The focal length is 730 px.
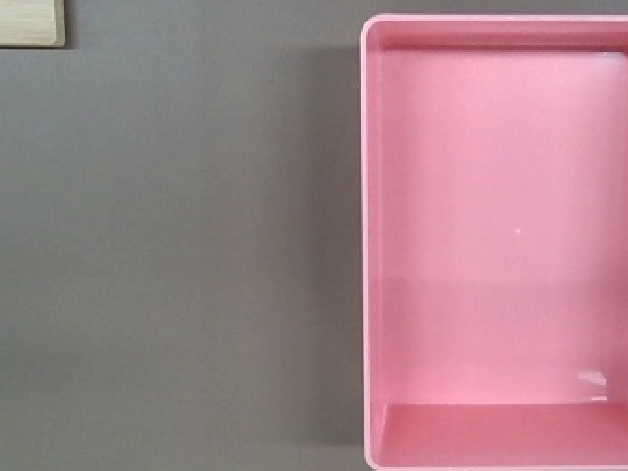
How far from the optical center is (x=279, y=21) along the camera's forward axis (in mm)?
569

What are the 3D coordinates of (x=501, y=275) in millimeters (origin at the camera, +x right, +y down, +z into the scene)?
(156, 33, 585)

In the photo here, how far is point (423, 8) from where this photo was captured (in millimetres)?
555

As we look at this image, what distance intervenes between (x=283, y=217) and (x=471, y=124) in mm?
169

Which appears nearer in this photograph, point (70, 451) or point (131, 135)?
point (131, 135)

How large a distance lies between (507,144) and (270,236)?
0.205m

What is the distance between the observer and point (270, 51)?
0.574 m

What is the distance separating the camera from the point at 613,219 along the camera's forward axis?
566 millimetres

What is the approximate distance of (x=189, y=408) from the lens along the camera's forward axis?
2.081 feet

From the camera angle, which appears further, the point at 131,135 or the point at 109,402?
the point at 109,402

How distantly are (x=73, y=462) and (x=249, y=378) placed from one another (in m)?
0.178

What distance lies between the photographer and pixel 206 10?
574 millimetres

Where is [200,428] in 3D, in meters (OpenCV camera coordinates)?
(-0.097, 0.169, 0.637)

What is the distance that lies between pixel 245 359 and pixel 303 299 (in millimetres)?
73

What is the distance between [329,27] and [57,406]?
396 millimetres

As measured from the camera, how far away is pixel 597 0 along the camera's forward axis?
53.9cm

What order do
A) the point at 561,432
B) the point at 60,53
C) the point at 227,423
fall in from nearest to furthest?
the point at 561,432 < the point at 60,53 < the point at 227,423

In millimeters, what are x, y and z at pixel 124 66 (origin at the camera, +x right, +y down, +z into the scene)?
(-145, -131, 588)

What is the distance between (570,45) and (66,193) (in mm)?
418

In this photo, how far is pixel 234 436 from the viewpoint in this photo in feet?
2.083

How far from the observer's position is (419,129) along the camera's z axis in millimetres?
572

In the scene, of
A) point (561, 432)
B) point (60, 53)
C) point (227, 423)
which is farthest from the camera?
point (227, 423)

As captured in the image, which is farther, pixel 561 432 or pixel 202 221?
pixel 202 221
